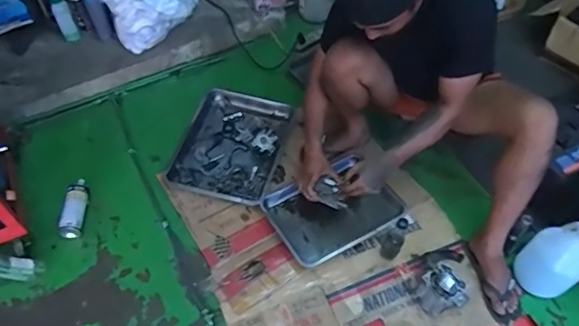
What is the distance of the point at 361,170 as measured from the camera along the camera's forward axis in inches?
51.35

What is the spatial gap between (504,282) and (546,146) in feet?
1.370

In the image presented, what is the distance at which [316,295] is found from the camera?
1405mm

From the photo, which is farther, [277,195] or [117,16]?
[117,16]

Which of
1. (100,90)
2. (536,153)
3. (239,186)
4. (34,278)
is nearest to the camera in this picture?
(536,153)

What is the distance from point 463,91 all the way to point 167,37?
1129 mm

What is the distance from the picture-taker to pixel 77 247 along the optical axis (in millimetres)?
1451

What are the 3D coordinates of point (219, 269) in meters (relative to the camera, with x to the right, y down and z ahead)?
(-0.206, 0.314, 1.438)

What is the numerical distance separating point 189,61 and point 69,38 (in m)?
0.454

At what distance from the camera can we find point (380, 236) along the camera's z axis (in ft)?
4.866

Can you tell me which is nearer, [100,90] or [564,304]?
[564,304]

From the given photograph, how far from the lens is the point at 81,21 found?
72.33 inches

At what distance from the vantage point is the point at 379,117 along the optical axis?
5.555ft

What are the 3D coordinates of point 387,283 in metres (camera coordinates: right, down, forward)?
(0.289, 0.354, 1.435)

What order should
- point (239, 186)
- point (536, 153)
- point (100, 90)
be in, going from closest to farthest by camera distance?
point (536, 153)
point (239, 186)
point (100, 90)

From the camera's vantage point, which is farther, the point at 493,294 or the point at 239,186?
the point at 239,186

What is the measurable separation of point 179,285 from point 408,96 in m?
0.878

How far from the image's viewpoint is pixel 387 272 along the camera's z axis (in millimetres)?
1460

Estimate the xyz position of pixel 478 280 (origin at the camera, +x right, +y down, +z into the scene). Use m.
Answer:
(0.546, 0.341, 1.410)

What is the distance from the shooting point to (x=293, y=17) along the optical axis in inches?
84.31

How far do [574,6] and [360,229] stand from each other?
1.380m

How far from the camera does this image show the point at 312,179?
1423 mm

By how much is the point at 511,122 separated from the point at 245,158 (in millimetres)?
834
